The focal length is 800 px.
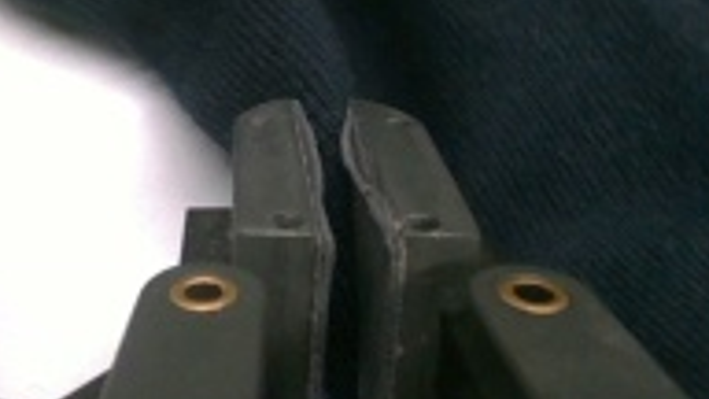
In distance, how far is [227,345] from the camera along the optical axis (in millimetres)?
65

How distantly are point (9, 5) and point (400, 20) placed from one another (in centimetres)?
7.2

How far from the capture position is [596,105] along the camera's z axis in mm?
105

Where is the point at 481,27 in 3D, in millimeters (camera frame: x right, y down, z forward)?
(16, -22, 106)

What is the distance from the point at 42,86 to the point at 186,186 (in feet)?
0.103

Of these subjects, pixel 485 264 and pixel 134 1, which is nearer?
pixel 485 264

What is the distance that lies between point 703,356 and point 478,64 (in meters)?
0.043

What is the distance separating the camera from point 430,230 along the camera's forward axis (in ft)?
0.259

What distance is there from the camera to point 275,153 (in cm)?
9.0

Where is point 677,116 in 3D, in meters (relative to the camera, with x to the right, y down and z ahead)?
(0.040, -0.011, 0.107)

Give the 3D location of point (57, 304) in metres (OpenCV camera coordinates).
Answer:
(-0.045, 0.016, 0.118)

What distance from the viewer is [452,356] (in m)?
0.078

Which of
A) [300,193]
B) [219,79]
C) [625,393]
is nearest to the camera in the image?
[625,393]

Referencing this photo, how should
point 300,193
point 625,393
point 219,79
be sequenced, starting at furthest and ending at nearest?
point 219,79, point 300,193, point 625,393

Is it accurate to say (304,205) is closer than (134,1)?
Yes

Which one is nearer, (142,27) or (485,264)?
(485,264)

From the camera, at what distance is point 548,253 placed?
4.08 inches

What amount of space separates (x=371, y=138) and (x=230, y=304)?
0.103 ft

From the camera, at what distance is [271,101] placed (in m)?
0.100

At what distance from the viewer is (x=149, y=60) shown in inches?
4.57

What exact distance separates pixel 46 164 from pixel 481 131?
0.069 metres

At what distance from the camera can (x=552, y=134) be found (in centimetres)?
10.4

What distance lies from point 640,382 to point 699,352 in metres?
0.042
